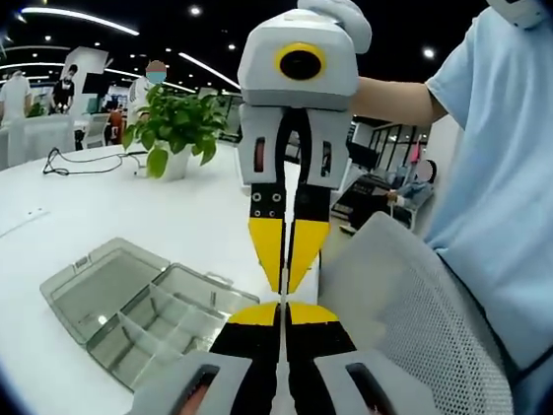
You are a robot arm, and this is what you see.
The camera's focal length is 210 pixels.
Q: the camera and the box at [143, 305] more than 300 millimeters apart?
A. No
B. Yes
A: A
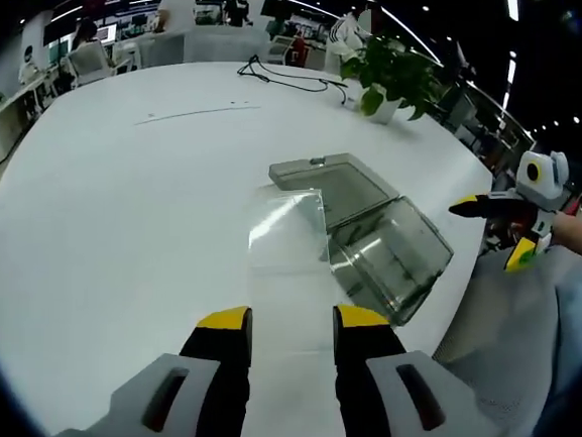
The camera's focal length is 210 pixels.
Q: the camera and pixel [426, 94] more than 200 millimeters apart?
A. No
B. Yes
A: B
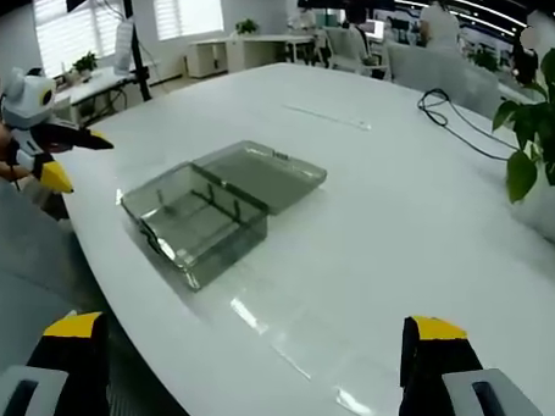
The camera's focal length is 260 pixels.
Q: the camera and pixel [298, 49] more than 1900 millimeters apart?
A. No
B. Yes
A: B
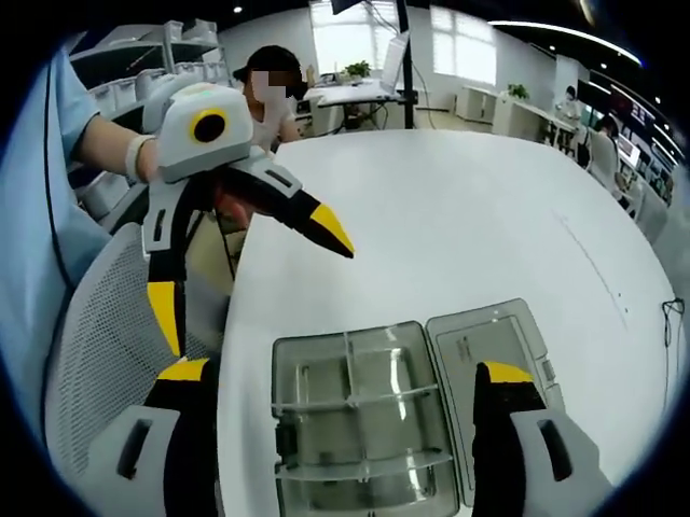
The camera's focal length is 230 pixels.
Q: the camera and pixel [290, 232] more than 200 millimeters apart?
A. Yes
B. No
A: A
